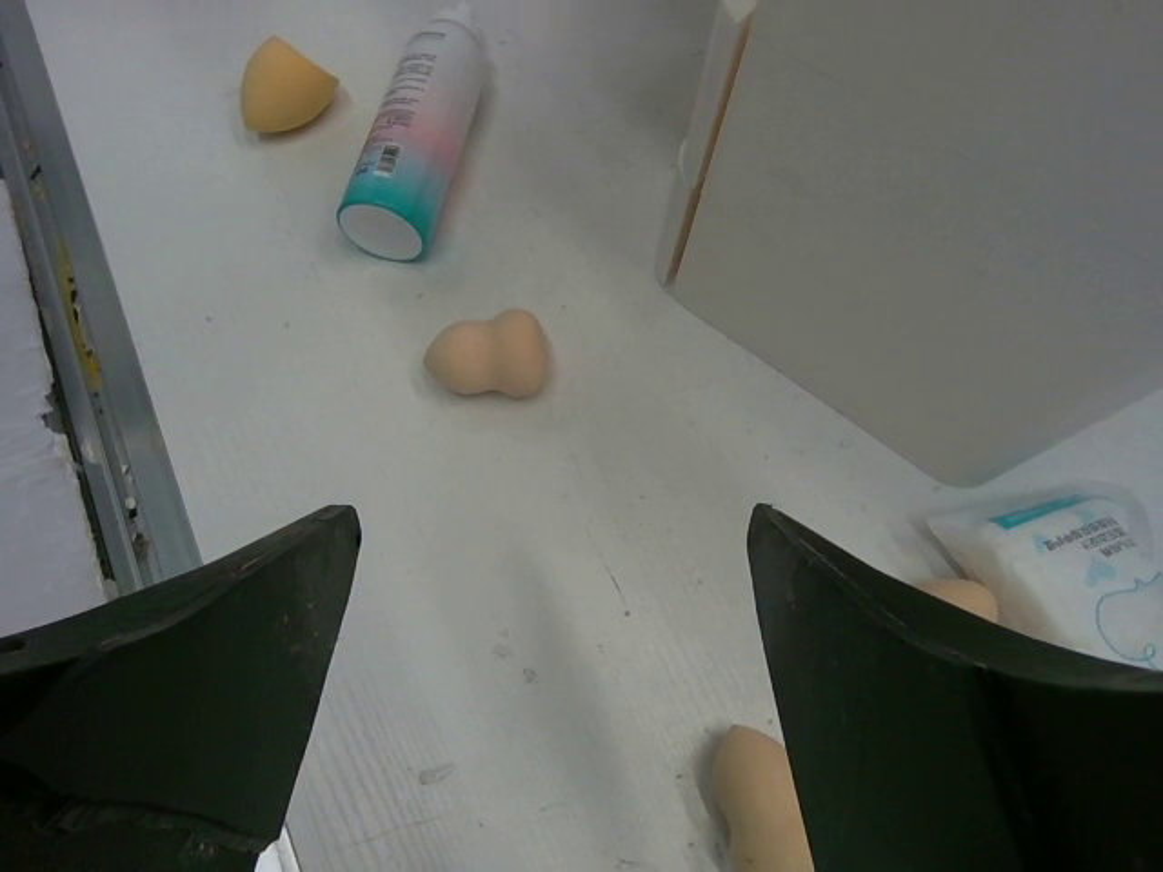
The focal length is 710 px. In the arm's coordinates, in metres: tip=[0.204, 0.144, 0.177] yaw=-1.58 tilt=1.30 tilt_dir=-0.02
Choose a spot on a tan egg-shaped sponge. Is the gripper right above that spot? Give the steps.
Tan egg-shaped sponge: at (288, 89)
Spot straight below the gripper: (539, 641)
Gap right in the image ≈ -0.139 m
Gap up in the image ≈ 0.268 m
Image right, in the arm's axes = (cos(yaw), sin(yaw)) = (cos(-1.58), sin(-1.58)) = (-0.009, -1.000)
Image up, in the arm's axes = (-sin(yaw), cos(yaw)) = (1.000, -0.009)
Move = gap right × image right + gap up × image up = -0.139 × (-0.009, -1.000) + 0.268 × (1.000, -0.009) = (0.269, 0.137) m
Goal = tip + move = (0.204, 0.144) + (0.269, 0.137) = (0.473, 0.281) m
Distance to move = √(0.269² + 0.137²) = 0.302 m
Lined up (within 0.02 m)? 0.302 ≥ 0.02, so no
